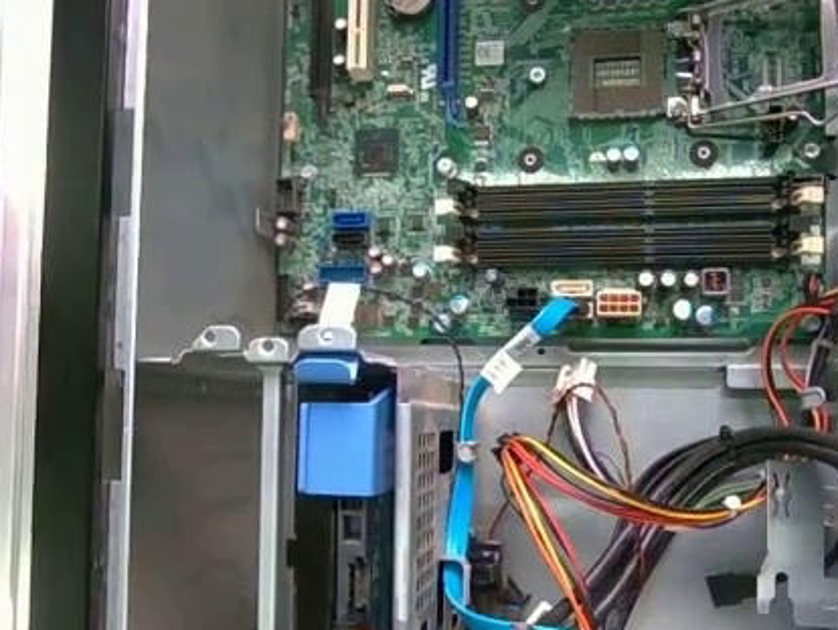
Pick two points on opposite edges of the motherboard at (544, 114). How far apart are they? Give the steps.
Real span ≈ 23.8 cm
Edge pixels: (284, 114), (818, 114)
Apparent span = 818 - 284 = 534 px
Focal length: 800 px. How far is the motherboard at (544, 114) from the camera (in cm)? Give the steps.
Distance from the camera = focal length * real span / apparent span = 800 * 23.8 / 534 = 35.7 cm
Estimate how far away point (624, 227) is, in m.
0.346
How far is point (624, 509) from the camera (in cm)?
28.6
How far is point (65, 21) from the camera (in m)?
0.230
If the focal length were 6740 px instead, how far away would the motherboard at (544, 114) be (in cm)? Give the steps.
Distance from the camera = focal length * real span / apparent span = 6740 * 23.8 / 534 = 300.4 cm
